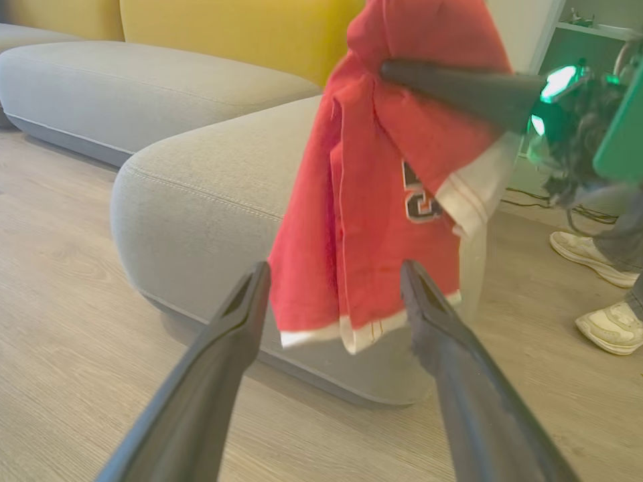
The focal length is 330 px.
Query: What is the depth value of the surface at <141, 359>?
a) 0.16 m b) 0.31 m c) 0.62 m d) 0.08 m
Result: c)
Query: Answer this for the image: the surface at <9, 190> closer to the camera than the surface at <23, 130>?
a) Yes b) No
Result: a)
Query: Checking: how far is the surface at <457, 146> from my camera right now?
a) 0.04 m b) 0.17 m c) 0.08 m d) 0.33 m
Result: b)
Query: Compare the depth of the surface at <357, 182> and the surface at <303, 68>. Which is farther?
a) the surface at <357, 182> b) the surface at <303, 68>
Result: b)
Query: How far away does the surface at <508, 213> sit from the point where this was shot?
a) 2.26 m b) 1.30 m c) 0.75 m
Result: b)
